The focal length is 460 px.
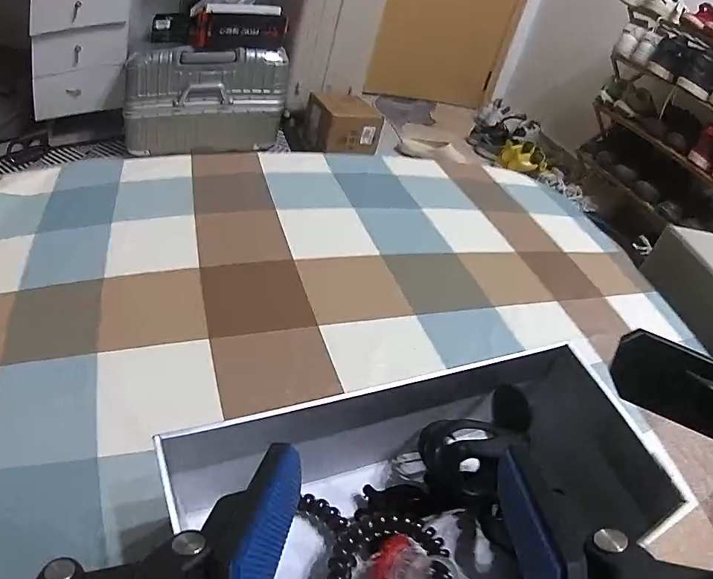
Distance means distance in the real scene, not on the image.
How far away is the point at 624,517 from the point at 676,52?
147.7 centimetres

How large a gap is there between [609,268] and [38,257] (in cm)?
48.9

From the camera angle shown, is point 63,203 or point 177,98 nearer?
point 63,203

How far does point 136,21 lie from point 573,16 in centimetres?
184.8

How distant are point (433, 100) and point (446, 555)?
7.707ft

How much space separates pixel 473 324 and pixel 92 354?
0.234 meters

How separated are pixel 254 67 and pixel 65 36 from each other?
659mm

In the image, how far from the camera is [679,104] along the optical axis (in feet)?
3.940

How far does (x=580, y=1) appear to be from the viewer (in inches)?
65.38

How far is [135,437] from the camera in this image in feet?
0.616

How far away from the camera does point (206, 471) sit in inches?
5.81

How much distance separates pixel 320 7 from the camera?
127.1 cm

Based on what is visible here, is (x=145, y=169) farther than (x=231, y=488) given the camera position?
Yes

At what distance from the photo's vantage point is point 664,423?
0.846ft

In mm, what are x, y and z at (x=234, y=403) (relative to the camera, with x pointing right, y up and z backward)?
(-60, -55, -215)

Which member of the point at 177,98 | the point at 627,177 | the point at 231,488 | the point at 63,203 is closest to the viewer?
the point at 231,488

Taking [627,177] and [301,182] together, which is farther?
[627,177]

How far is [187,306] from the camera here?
0.843 feet

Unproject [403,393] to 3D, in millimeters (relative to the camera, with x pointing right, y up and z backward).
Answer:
(17, -38, -167)

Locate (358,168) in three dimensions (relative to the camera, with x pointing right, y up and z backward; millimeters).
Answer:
(0, 117, -434)

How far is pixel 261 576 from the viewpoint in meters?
0.075

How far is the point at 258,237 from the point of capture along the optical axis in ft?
1.052

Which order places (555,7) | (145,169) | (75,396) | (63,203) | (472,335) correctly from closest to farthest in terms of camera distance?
1. (75,396)
2. (472,335)
3. (63,203)
4. (145,169)
5. (555,7)
